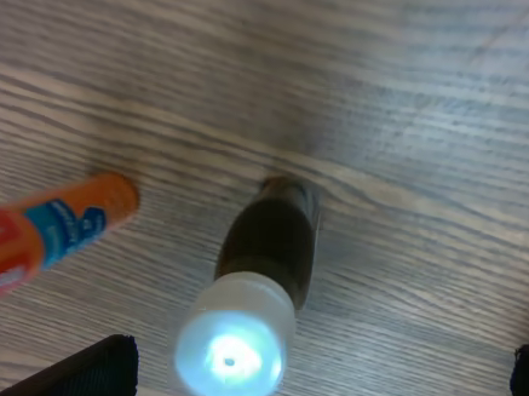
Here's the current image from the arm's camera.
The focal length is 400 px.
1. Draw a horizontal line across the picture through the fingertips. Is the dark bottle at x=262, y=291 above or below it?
In the picture, the dark bottle at x=262, y=291 is above the fingertips.
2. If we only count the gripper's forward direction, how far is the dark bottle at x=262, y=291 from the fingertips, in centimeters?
It's 1.3 cm.
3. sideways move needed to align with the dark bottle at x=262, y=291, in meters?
Probably 0.015 m left.
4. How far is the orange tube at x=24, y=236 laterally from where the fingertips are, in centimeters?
Probably 9.9 cm left.
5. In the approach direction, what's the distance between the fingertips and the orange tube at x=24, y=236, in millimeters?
It's 43 mm.
